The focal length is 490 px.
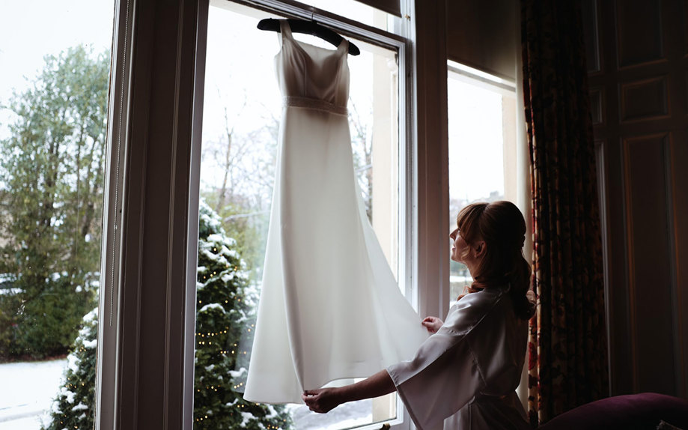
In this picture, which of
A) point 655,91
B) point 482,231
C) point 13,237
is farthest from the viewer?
point 655,91

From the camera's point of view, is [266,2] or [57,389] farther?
[266,2]

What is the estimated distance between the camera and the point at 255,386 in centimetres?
146

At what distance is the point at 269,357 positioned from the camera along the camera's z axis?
149cm

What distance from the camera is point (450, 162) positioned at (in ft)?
7.55

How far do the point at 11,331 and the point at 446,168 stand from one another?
1.64m

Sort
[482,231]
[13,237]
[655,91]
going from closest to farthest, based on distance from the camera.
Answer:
1. [13,237]
2. [482,231]
3. [655,91]

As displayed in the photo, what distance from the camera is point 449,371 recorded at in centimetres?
139

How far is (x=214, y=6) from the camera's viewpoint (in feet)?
5.25

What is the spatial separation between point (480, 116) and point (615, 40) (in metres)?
0.81

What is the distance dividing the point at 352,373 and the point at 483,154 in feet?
4.43

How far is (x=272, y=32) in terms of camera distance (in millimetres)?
1713

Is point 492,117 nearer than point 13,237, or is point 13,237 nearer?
point 13,237

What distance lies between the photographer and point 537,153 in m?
2.23

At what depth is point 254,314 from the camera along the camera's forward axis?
5.23ft

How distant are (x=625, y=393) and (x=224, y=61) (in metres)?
2.35

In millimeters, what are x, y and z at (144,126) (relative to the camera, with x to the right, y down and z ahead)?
(-568, -253, 1388)

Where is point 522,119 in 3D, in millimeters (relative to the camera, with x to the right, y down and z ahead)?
(869, -464, 2363)

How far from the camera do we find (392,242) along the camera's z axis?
6.63ft

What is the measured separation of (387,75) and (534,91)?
2.40 ft

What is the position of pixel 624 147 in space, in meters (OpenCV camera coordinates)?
(1.40, -0.34, 2.42)

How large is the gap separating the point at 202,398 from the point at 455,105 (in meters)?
1.68

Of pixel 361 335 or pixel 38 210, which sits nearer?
pixel 38 210
